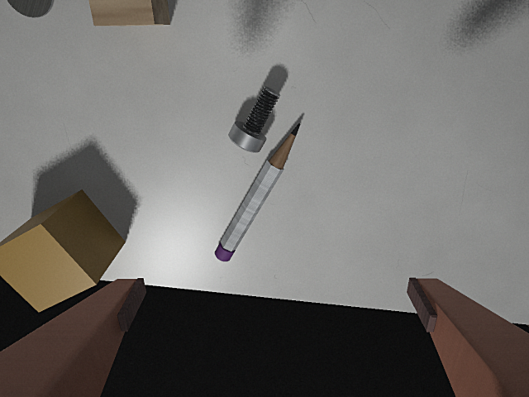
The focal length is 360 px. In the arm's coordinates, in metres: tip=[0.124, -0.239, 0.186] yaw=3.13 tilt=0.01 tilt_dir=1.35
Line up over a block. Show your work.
Block: at (59, 251)
Going straight down, the gripper lands at: (274, 182)
Gap right in the image: about -0.111 m
Gap up in the image: about -0.022 m
Image right, in the arm's axes = (cos(yaw), sin(yaw)) = (cos(3.13), sin(3.13)) = (-1.000, 0.012)
Image up, in the arm's axes = (-sin(yaw), cos(yaw)) = (-0.012, -1.000)
Move = gap right * image right + gap up * image up = -0.111 * (-1.000, 0.012) + (-0.022) * (-0.012, -1.000) = (0.111, 0.021) m
Target = tip + move = (0.124, -0.239) + (0.111, 0.021) = (0.235, -0.218) m
Length of the move = sqrt(0.111^2 + 0.021^2) = 0.113 m
Lined up already (within 0.02 m)? 0.113 >= 0.02, so no
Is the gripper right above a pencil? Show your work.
Pencil: at (254, 199)
Going straight down, the gripper lands at: (274, 182)
Gap right in the image: about -0.012 m
Gap up in the image: about -0.010 m
Image right, in the arm's axes = (cos(yaw), sin(yaw)) = (cos(3.13), sin(3.13)) = (-1.000, 0.012)
Image up, in the arm's axes = (-sin(yaw), cos(yaw)) = (-0.012, -1.000)
Move = gap right * image right + gap up * image up = -0.012 * (-1.000, 0.012) + (-0.010) * (-0.012, -1.000) = (0.012, 0.010) m
Target = tip + move = (0.124, -0.239) + (0.012, 0.010) = (0.136, -0.229) m
Length of the move = sqrt(0.012^2 + 0.010^2) = 0.016 m
Lined up (within 0.02 m)? 0.016 < 0.02, so yes
